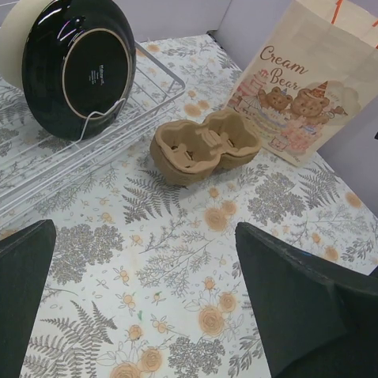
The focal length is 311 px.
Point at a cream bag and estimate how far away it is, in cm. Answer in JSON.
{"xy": [303, 78], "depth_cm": 53.5}
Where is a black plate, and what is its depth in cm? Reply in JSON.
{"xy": [78, 66], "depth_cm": 43.8}
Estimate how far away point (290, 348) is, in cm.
9.3
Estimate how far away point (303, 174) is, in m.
0.680
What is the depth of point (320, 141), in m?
0.612
